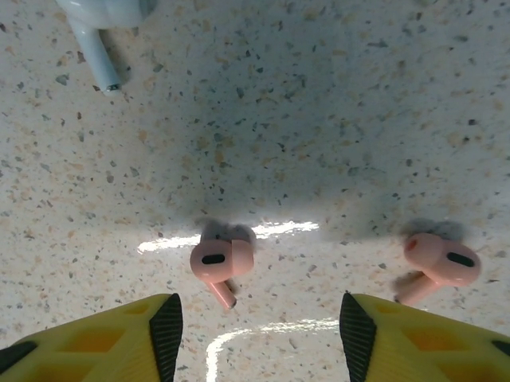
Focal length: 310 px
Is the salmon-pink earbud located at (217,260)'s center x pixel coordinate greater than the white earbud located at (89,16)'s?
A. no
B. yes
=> B. yes
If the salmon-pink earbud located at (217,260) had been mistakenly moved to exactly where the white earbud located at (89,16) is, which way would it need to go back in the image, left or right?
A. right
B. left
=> A. right
